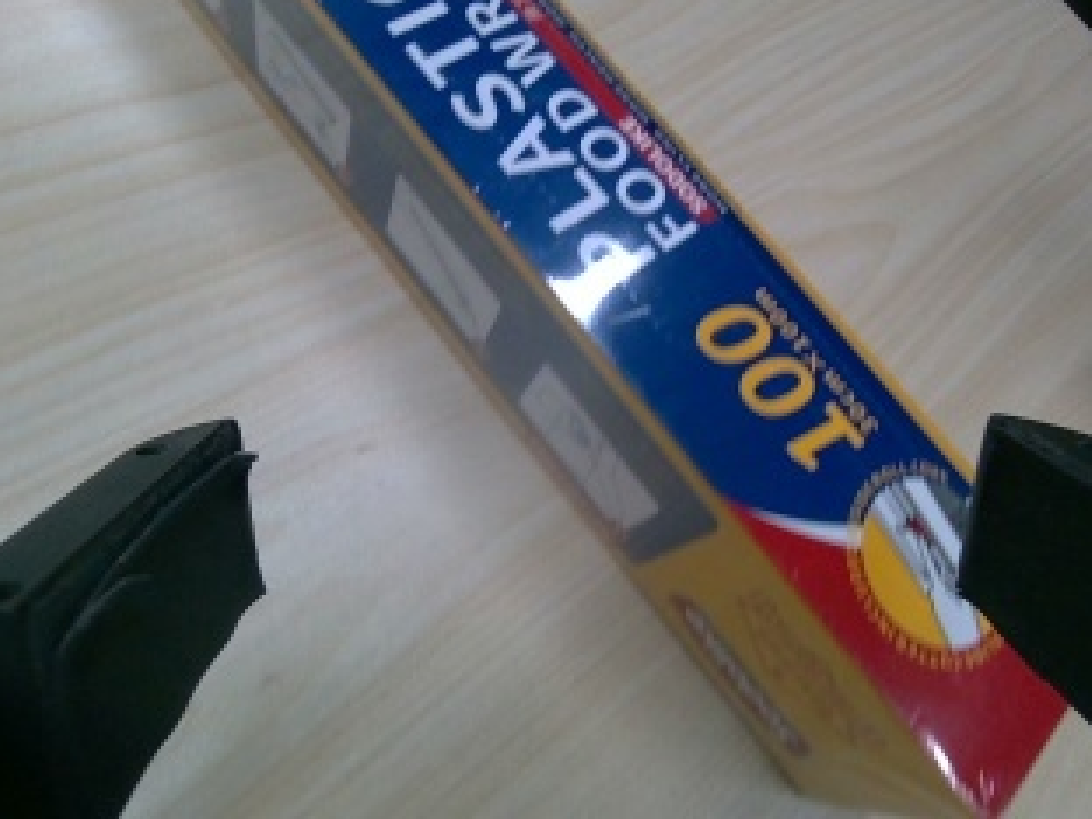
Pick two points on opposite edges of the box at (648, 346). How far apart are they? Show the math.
Real size ≈ 6.8 cm
Edges: (529, 440), (774, 248)
Size in the image = √((774 − 529)² + (440 − 248)²) = 311 px
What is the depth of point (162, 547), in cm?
7.2
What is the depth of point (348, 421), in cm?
17.1
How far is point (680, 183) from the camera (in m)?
0.15
